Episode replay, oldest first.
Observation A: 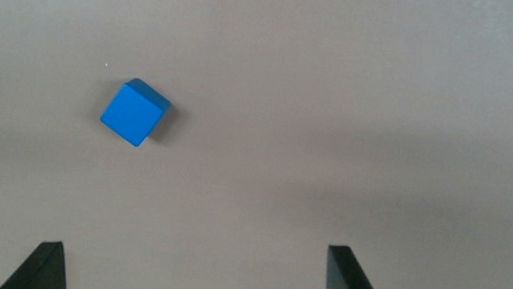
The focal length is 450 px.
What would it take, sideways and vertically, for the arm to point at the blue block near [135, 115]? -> left by 8.4 centimetres and up by 0.3 centimetres
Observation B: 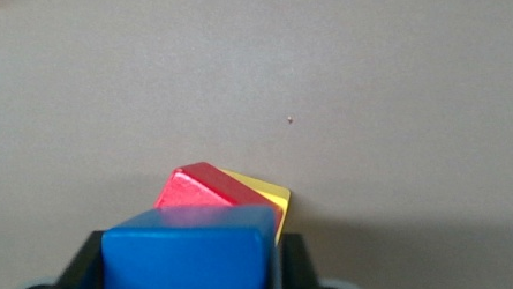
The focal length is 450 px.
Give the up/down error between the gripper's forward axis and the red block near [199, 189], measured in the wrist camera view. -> up by 1.7 centimetres
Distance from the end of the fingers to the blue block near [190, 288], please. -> about 3.1 centimetres
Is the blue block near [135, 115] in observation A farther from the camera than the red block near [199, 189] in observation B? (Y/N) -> Y
